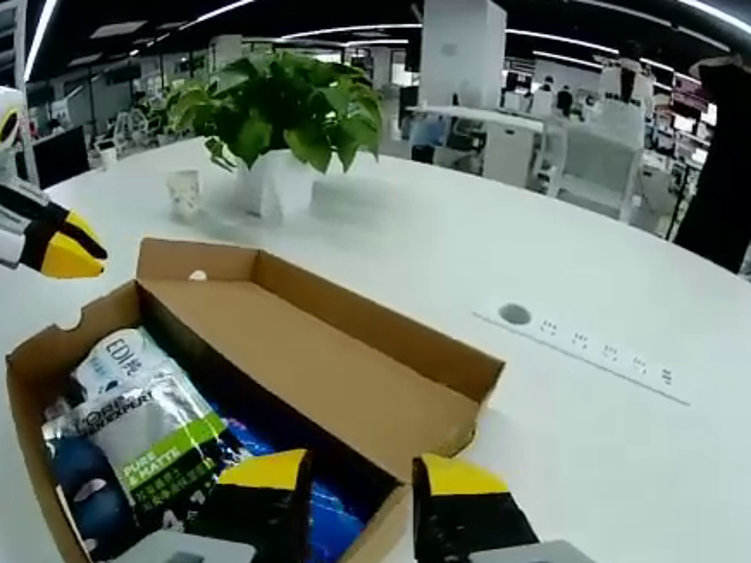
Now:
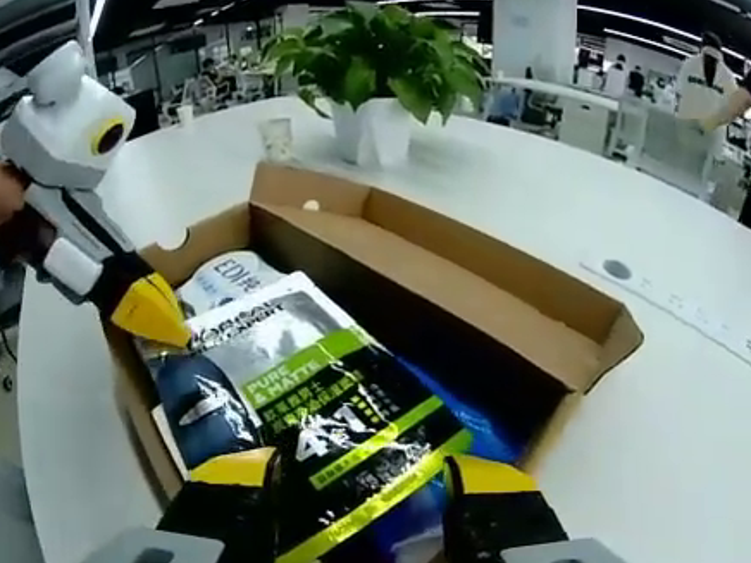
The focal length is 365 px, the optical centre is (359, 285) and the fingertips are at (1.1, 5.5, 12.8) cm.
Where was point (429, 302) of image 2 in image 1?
[274, 393]
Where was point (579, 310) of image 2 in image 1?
[459, 370]
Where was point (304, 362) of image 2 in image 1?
[167, 448]
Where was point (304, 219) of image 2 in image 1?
[183, 296]
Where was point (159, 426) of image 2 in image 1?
[60, 499]
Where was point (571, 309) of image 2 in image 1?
[449, 370]
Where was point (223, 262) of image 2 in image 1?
[113, 341]
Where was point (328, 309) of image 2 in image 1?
[190, 396]
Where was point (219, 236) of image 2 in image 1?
[110, 315]
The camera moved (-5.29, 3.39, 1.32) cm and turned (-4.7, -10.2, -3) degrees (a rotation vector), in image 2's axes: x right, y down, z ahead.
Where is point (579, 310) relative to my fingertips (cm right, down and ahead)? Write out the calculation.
In image 1: (459, 370)
Lens distortion: too large to triangulate
Estimated depth ~ 26.4 cm
Right of the camera ~ 18.3 cm
Down from the camera ~ 2.1 cm
Offset = (right, down, depth) - fingertips = (18.3, 2.1, 26.4) - (1.1, 5.5, 12.8) = (17.2, -3.4, 13.6) cm
Between the fingers? no
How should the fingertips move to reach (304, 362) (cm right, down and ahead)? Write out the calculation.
In image 1: (167, 448)
Lens distortion: too large to triangulate
Estimated depth ~ 18.5 cm
Right of the camera = (x - centre x) * depth / focal length = (304 - 359) * 18.5 / 365 = -2.8 cm
Down from the camera = (y - centre y) * depth / focal length = (362 - 285) * 18.5 / 365 = 3.9 cm
Offset = (right, down, depth) - fingertips = (-2.8, 3.9, 18.5) - (1.1, 5.5, 12.8) = (-3.9, -1.6, 5.7) cm
Between the fingers? no
